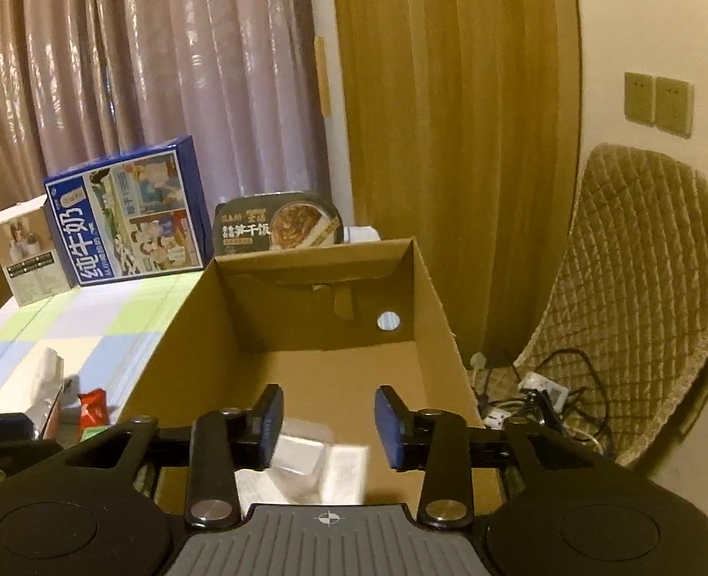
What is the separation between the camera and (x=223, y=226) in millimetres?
608

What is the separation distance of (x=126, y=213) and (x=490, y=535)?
697 millimetres

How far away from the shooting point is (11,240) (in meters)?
0.543

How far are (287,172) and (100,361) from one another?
116.8 cm

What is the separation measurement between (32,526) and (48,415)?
0.399 metres

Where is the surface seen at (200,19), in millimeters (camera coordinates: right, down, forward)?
(-554, -1015, 1176)

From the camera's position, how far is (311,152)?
1.464m

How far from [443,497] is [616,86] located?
0.815 meters

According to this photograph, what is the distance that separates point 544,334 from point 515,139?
0.423 meters

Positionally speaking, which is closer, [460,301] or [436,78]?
[436,78]

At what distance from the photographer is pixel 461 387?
0.738ft

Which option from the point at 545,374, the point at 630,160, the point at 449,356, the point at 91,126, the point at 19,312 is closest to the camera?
the point at 449,356

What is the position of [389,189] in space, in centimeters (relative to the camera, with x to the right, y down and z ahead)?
(6.9, -18.7, 74.4)

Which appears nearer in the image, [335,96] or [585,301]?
[585,301]

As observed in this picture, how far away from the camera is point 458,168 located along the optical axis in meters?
0.735

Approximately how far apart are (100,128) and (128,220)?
107.0 centimetres

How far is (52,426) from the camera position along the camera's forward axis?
0.313m

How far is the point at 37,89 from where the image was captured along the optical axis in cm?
113.1

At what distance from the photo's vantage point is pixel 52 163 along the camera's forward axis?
1.301 meters

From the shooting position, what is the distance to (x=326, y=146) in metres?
1.448

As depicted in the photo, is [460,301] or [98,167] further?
[460,301]

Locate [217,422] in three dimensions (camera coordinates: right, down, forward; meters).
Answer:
(-0.032, 0.032, 0.087)

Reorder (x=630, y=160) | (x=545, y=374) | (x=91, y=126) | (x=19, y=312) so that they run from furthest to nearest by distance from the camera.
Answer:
(x=91, y=126)
(x=545, y=374)
(x=19, y=312)
(x=630, y=160)
